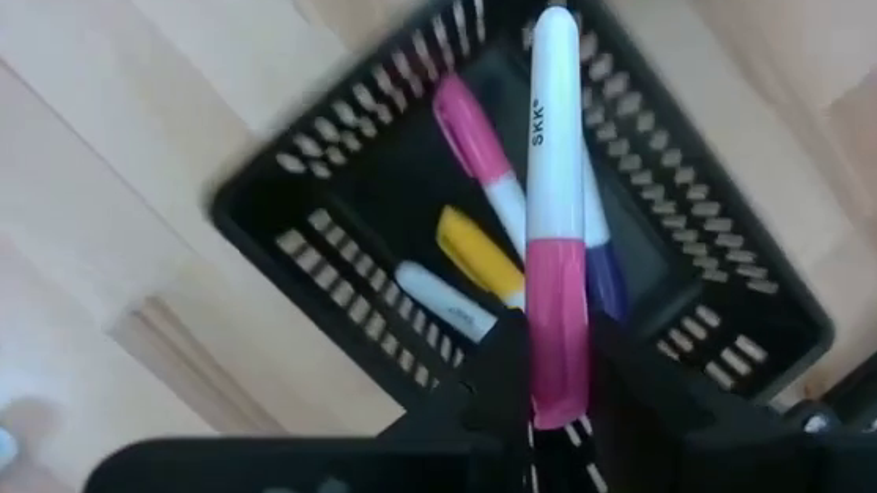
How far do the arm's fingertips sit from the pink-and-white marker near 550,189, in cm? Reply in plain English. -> Distance from the fingertips to the pink-and-white marker near 550,189: 2.9 centimeters.
